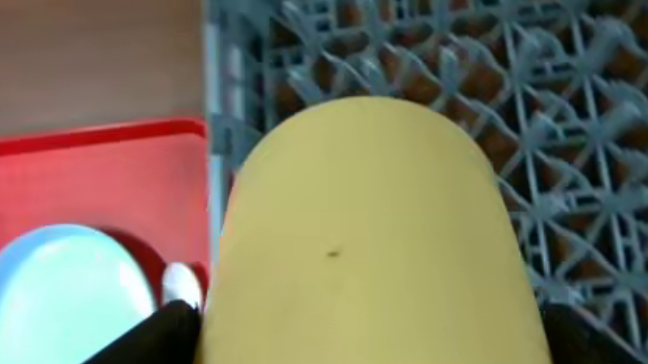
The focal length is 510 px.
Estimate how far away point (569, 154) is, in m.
0.380
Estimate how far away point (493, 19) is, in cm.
41.7
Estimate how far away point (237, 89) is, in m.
0.376
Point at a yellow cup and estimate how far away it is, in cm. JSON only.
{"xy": [369, 251], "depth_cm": 7.6}
